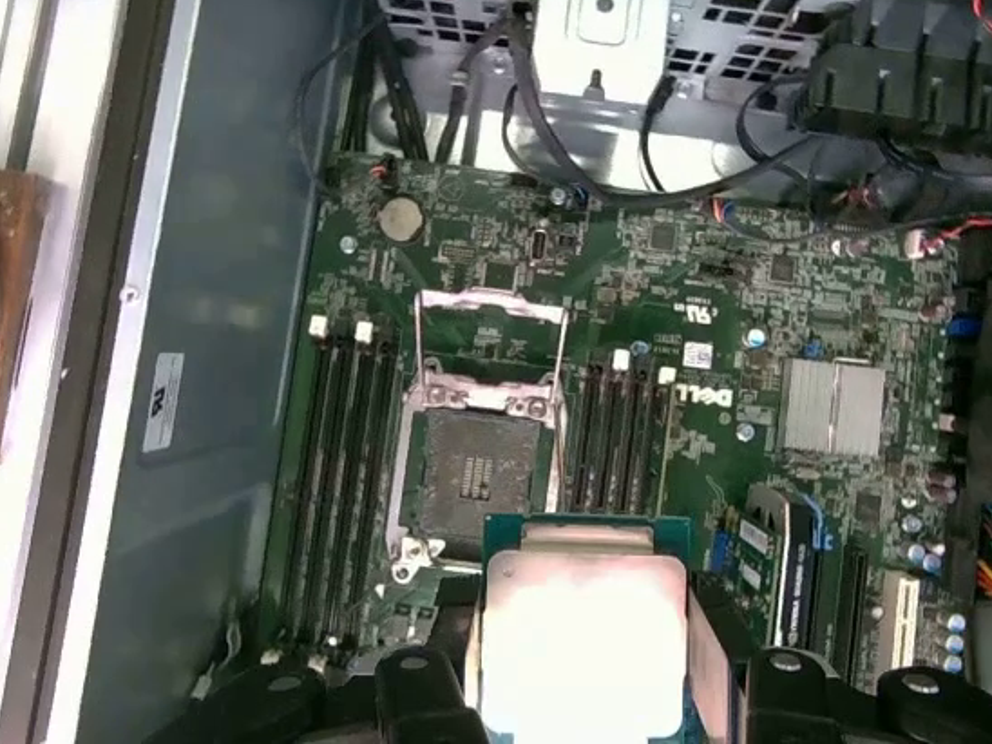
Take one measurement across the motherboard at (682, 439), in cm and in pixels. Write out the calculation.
Actual size: about 30.4 cm
Edges: (288, 407), (939, 461)
Size in pixels = sqrt((939 - 288)^2 + (461 - 407)^2) = 653 px
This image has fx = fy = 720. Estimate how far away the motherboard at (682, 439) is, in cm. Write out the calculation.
Depth = focal length * actual size / size in pixels = 720 * 30.4 / 653 = 33.5 cm
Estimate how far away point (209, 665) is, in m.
0.286
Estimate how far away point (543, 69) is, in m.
0.260
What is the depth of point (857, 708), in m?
0.105
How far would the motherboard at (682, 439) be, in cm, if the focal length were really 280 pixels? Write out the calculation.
Depth = focal length * actual size / size in pixels = 280 * 30.4 / 653 = 13.0 cm
